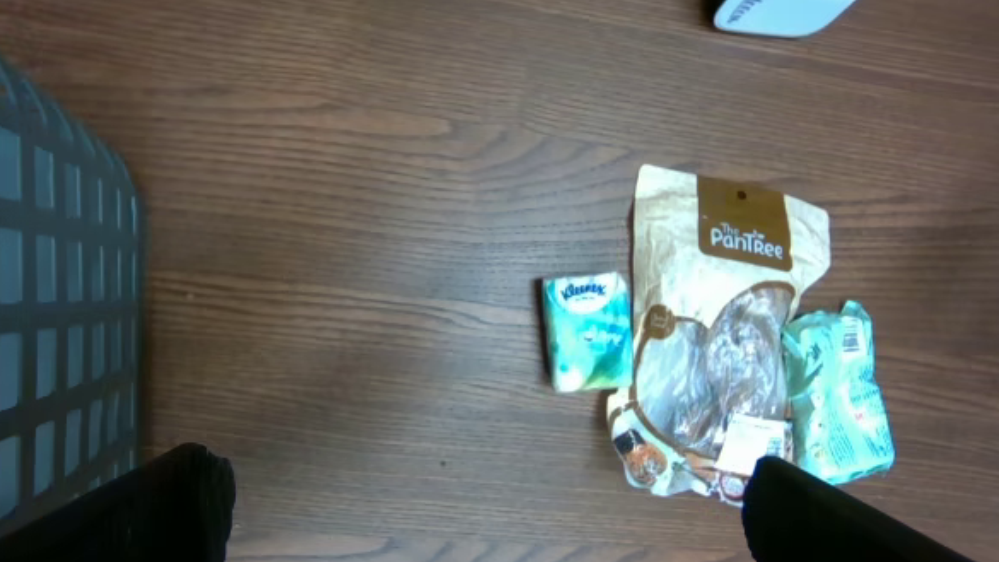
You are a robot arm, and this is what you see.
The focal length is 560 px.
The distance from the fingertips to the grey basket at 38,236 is 0.202 m.
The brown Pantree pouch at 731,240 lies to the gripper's right.
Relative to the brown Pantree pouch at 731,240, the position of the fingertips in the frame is lower.
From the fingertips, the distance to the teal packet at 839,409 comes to 0.396 m.
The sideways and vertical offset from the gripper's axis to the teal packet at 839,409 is 0.254 m to the right and 0.182 m down.
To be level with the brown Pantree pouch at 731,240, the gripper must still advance 0.285 m.
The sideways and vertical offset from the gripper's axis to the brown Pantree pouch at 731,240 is 0.172 m to the right and 0.070 m down.
